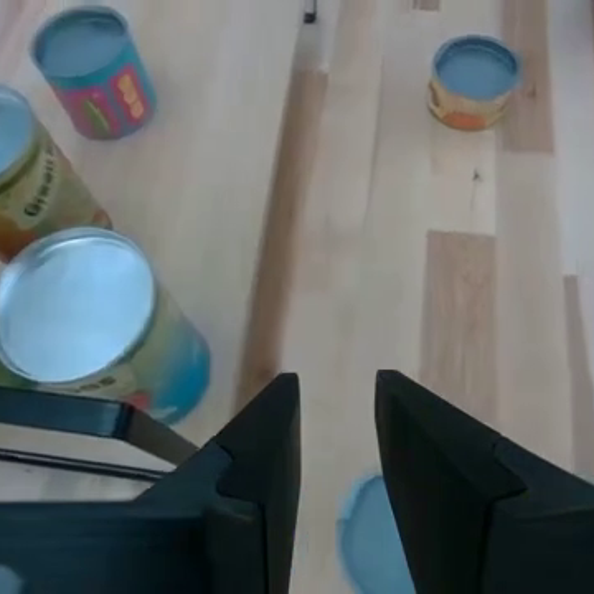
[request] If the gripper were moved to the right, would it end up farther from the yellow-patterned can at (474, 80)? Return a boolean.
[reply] False
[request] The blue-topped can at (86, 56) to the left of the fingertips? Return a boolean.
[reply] True
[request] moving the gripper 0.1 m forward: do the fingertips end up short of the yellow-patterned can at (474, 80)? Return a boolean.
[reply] True
